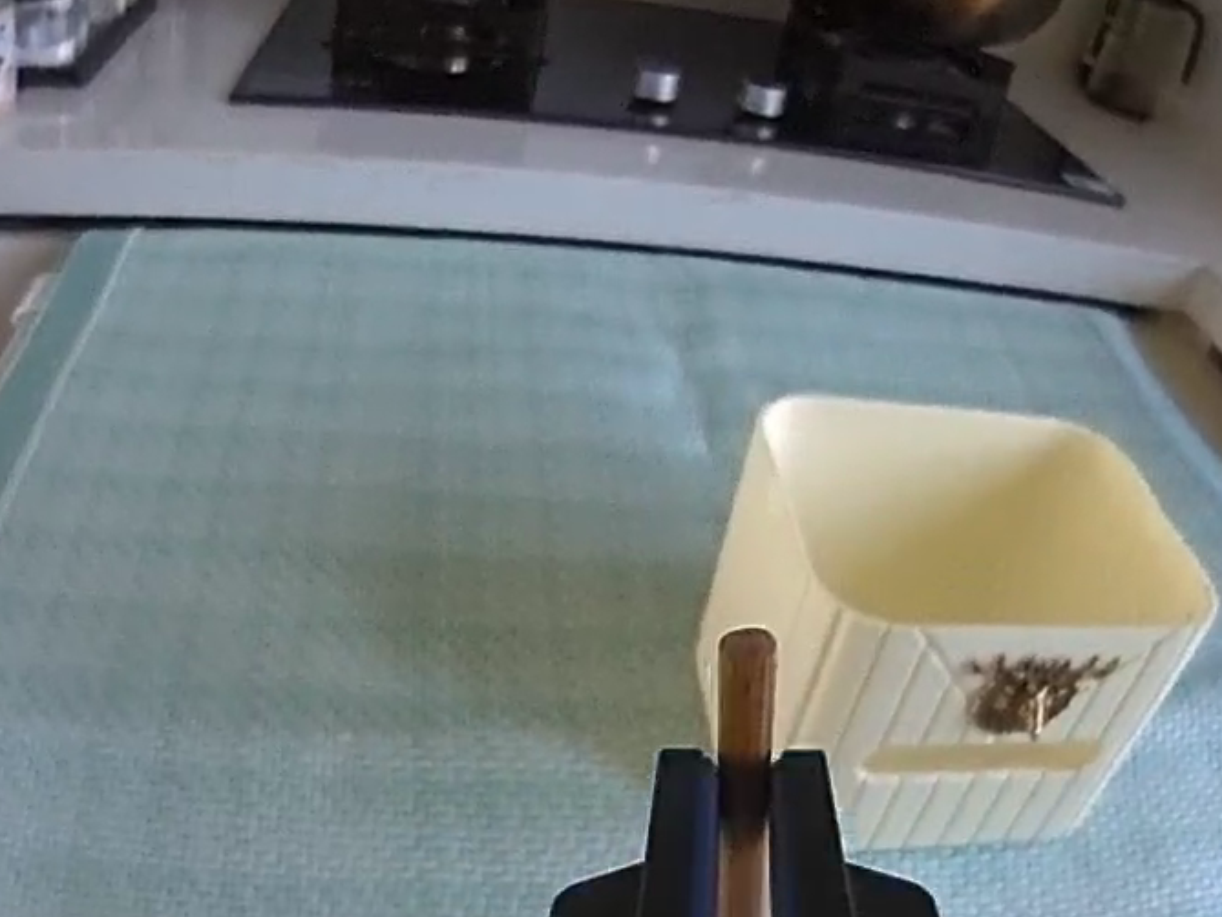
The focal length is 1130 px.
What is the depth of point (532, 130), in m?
0.779
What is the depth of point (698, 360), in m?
0.686
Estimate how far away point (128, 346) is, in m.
0.575
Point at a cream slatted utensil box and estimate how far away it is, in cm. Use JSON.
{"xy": [978, 594], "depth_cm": 47.8}
